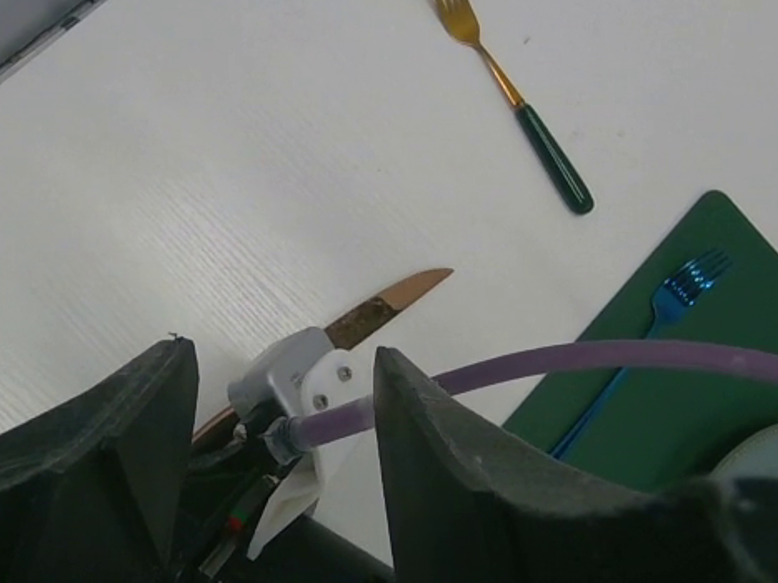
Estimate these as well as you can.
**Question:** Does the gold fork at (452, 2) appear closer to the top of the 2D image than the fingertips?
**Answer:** Yes.

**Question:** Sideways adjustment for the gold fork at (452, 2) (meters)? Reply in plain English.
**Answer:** Something like 0.099 metres right.

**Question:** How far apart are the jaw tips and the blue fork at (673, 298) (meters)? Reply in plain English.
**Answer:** Looks like 0.375 metres.

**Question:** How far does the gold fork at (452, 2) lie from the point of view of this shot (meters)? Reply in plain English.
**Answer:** 0.426 metres, roughly.

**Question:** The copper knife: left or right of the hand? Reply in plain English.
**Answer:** Pretty sure it's right.

